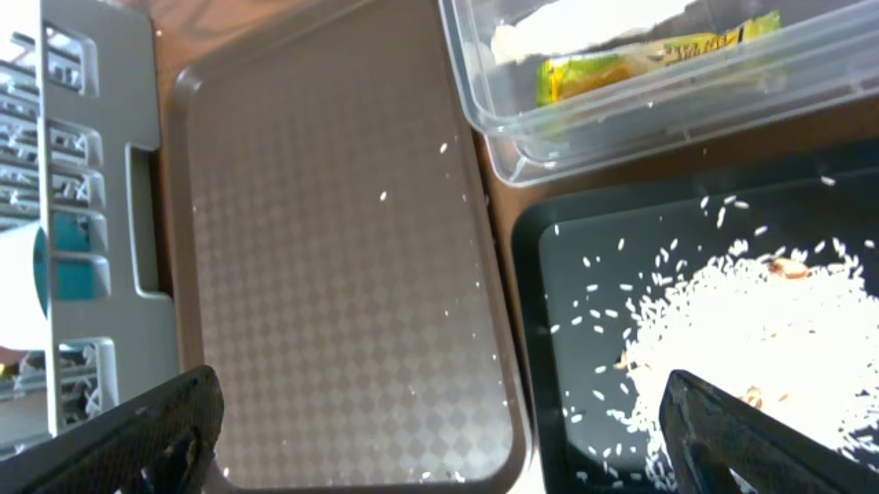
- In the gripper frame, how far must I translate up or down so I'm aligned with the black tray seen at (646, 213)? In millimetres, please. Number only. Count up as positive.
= -24
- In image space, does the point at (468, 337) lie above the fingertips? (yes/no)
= yes
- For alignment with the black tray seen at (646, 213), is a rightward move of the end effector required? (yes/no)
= yes
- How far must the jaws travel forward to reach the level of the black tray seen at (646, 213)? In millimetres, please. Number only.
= 185
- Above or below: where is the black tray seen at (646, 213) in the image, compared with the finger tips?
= above
